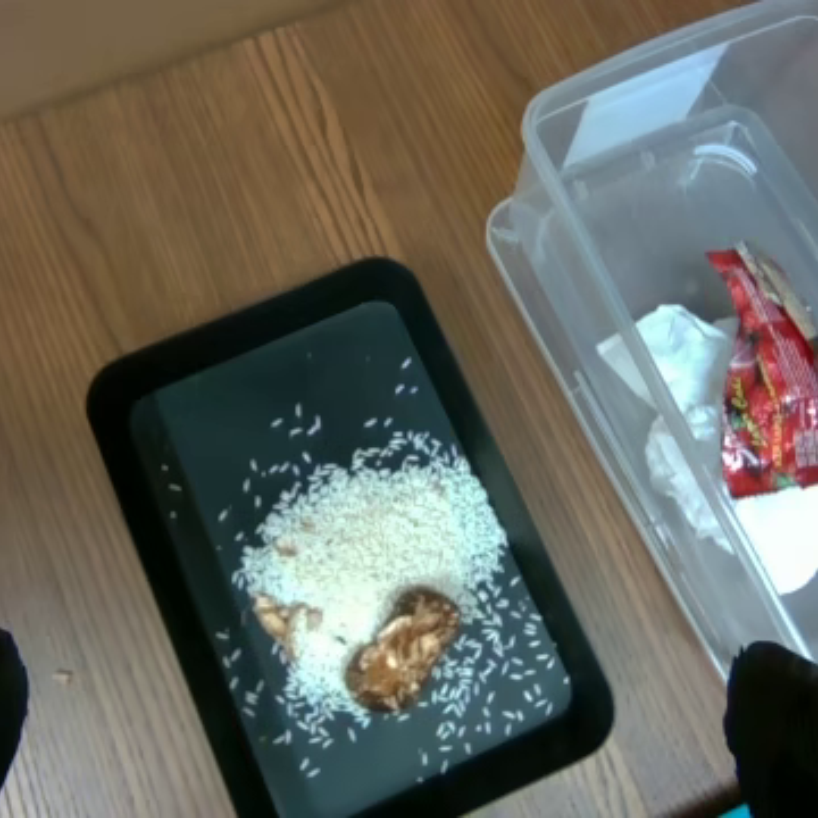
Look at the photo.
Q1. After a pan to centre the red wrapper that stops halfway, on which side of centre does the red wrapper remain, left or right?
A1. Right

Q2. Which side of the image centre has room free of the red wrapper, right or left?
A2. Left

